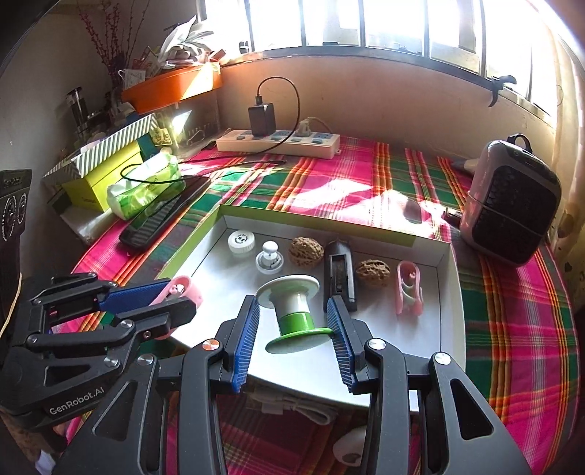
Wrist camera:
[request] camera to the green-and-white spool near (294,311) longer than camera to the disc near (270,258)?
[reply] No.
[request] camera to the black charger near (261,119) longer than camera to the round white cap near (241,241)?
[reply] Yes.
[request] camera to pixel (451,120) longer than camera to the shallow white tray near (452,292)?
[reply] Yes.
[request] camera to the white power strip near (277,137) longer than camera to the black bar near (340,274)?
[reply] Yes.
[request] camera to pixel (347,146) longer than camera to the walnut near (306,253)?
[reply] Yes.
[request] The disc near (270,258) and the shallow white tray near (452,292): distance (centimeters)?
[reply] 16.0cm
